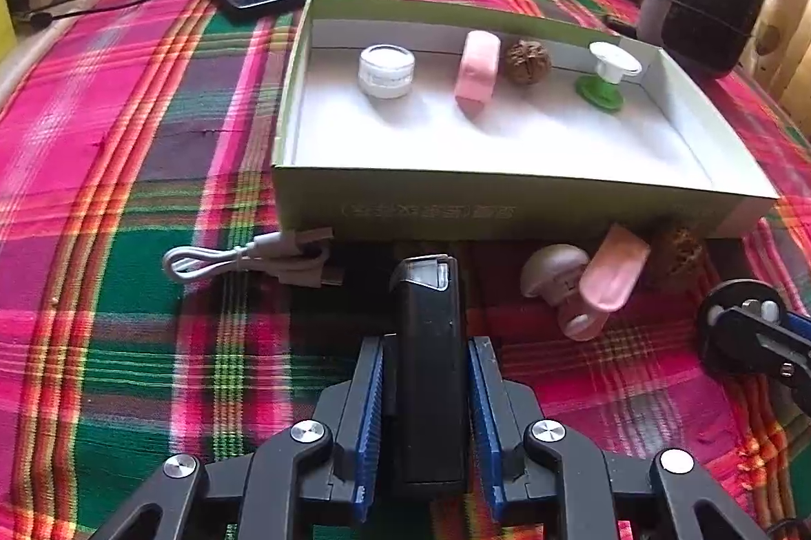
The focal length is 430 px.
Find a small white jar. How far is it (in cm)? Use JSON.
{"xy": [386, 71], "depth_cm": 19.3}
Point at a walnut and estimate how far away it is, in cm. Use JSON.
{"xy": [527, 60], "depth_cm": 21.8}
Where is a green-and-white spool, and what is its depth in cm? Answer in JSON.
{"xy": [608, 78], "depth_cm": 22.6}
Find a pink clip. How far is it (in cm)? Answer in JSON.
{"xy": [477, 71], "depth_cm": 19.9}
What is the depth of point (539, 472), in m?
0.071
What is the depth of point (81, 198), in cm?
14.2
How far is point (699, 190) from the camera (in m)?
0.150
